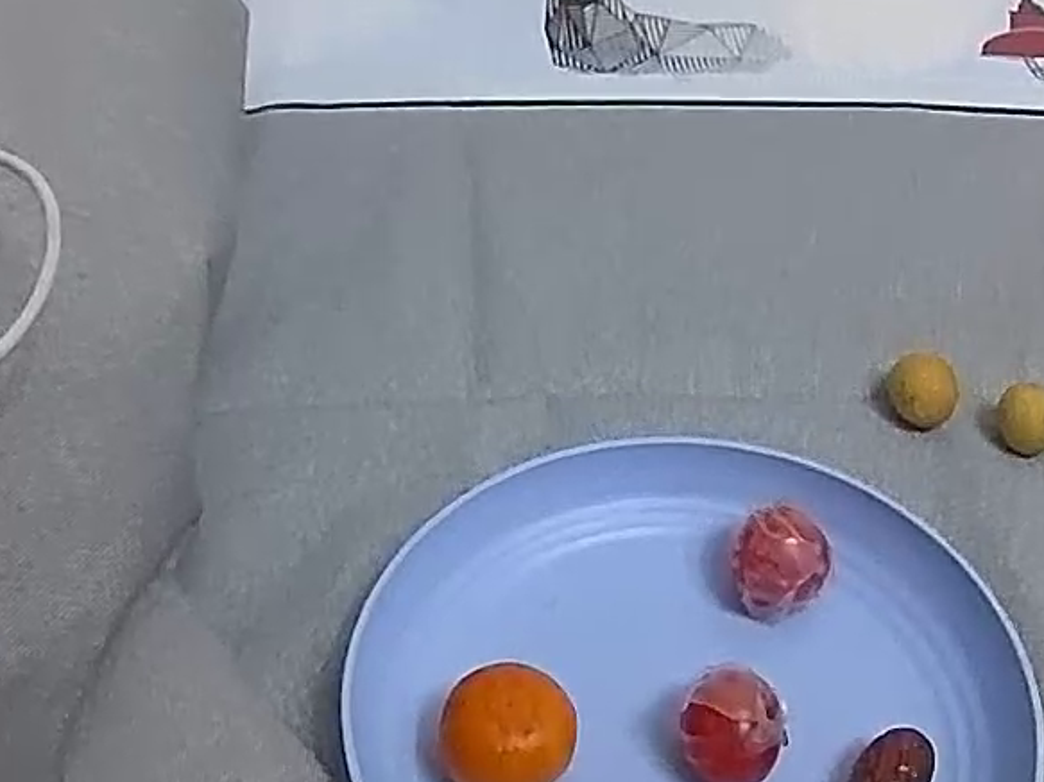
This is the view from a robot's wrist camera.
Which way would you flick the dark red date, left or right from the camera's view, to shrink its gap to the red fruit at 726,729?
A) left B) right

A)

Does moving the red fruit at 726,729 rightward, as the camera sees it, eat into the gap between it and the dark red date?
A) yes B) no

A)

